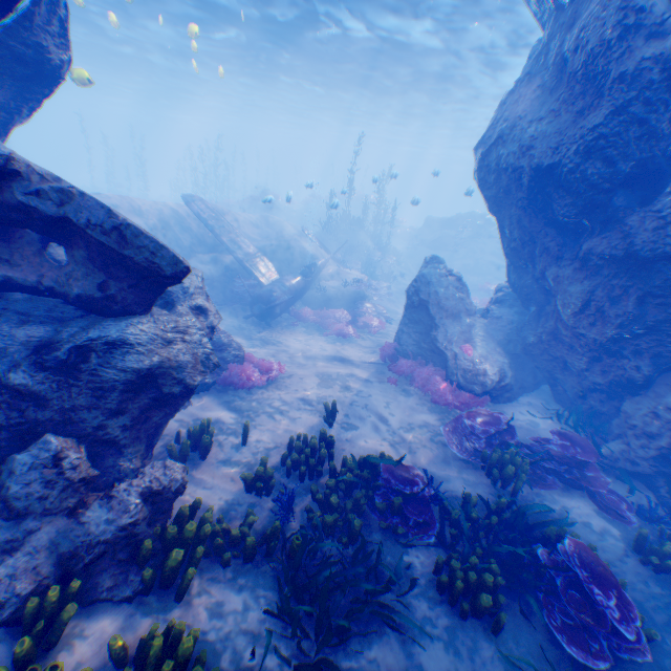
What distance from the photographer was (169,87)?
38.8m

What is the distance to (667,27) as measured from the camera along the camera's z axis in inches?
250

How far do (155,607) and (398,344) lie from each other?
376 inches

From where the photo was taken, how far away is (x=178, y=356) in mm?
5641

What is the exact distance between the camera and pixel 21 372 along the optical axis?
4297mm

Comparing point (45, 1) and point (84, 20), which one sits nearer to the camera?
point (45, 1)

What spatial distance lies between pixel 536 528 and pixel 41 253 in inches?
384

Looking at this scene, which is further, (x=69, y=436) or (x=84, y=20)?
(x=84, y=20)

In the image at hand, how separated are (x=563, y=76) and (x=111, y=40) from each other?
105ft

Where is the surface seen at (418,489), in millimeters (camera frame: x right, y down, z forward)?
(1435, 2645, 5777)

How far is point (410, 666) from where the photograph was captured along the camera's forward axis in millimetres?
4254

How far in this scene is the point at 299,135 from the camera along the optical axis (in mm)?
66875

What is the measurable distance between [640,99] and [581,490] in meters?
8.10

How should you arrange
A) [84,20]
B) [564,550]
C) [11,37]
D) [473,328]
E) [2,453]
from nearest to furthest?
[2,453]
[564,550]
[11,37]
[473,328]
[84,20]

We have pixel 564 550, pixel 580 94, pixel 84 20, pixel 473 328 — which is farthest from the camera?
pixel 84 20

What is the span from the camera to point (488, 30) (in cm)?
1572

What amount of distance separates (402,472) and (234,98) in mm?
46852

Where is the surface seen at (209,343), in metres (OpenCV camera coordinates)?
(-2.45, 0.15, 6.50)

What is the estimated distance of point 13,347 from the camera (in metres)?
4.53

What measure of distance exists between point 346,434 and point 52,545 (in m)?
5.58

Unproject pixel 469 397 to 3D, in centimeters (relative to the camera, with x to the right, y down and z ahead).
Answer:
(394, 184, 988)

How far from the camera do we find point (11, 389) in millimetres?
4215
